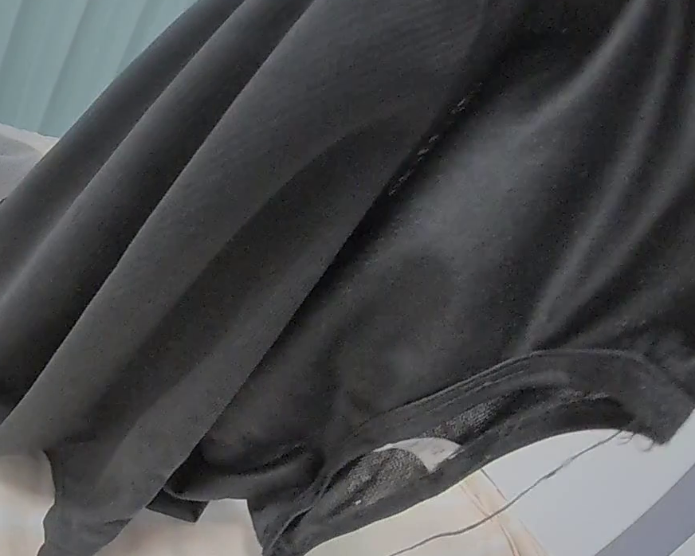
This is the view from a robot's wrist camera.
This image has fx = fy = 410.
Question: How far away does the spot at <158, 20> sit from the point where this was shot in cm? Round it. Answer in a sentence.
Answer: I'd say 134 centimetres.

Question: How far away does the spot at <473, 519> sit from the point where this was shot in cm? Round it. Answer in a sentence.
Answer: I'd say 49 centimetres.

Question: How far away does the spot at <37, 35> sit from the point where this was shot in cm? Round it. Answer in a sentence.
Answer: I'd say 111 centimetres.

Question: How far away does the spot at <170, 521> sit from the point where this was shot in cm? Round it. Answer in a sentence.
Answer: I'd say 22 centimetres.

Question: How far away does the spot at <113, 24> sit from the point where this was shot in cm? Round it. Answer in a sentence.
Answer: I'd say 126 centimetres.

